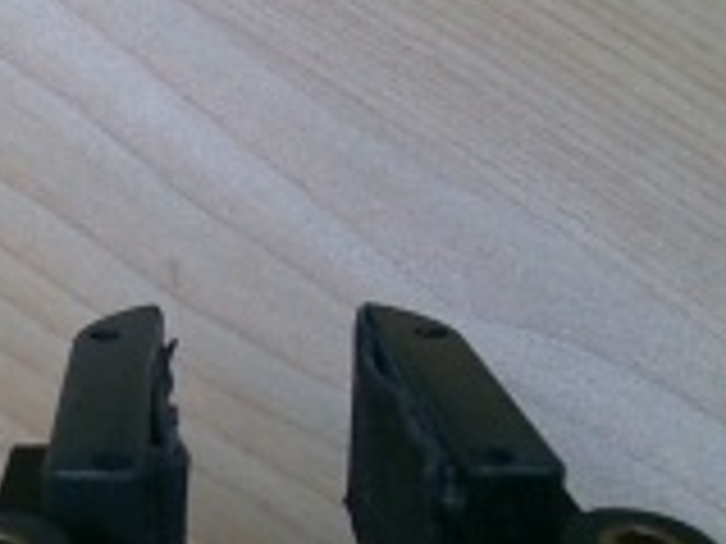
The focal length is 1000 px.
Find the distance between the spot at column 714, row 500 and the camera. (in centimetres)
About 15 centimetres
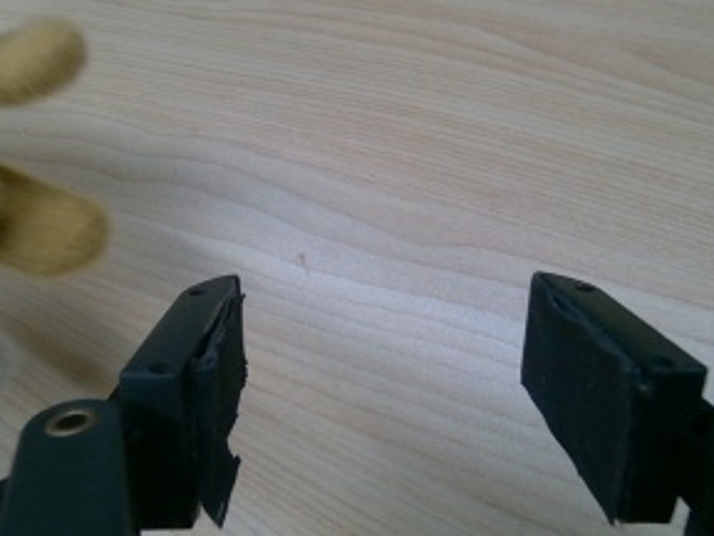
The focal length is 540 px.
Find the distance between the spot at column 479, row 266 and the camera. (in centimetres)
About 18 centimetres
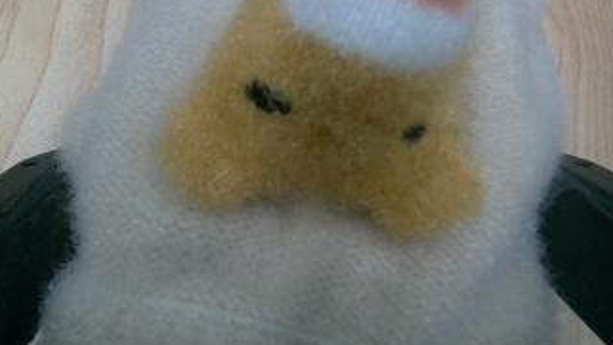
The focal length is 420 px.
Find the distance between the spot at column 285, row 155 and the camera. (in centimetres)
About 7 centimetres
